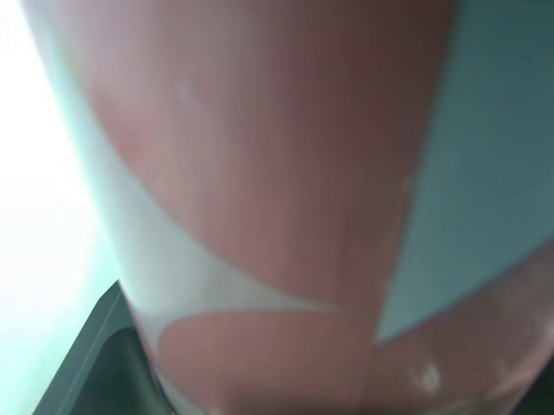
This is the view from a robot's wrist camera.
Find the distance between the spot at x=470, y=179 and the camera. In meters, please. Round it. 0.07 meters
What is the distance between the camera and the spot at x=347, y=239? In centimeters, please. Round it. 7 centimeters
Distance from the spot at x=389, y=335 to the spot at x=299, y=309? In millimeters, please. 17 millimeters
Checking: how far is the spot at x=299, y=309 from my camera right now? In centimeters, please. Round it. 6 centimeters
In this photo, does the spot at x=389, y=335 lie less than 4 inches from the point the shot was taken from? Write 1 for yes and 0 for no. 1
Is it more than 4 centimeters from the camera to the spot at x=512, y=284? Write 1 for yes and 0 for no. 1
